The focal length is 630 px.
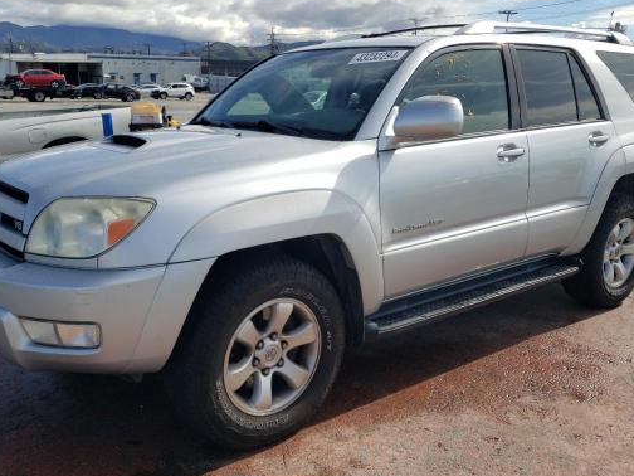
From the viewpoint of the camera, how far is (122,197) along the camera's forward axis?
7.93 ft

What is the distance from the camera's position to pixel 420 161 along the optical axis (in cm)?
314

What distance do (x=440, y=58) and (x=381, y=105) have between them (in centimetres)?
55

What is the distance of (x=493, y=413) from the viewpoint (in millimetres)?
3201

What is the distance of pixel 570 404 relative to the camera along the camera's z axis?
330 cm

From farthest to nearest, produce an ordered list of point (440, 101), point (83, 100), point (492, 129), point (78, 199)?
point (83, 100) > point (492, 129) > point (440, 101) > point (78, 199)

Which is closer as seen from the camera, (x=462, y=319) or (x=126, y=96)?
(x=462, y=319)

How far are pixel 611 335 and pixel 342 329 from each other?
2.21 m

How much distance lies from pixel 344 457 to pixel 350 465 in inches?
2.5

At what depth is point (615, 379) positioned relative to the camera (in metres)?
3.60

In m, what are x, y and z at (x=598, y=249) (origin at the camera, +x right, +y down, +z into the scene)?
(1.93, 0.08, 4.36)

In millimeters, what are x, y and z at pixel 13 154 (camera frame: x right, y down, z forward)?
(-3937, -1085, 8164)

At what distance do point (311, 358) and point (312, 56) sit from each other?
1.92 meters

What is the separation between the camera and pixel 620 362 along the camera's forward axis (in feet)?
12.6

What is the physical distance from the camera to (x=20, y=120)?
325 inches

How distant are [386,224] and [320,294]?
1.59ft

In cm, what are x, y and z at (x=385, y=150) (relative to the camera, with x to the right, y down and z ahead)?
(33, -42, 304)

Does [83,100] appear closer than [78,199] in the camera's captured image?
No

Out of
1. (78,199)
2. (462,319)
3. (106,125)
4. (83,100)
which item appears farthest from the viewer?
(83,100)

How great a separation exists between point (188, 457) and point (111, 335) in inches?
30.3

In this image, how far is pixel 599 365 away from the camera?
377cm

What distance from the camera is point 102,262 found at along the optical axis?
2340 mm

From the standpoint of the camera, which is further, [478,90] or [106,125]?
[106,125]
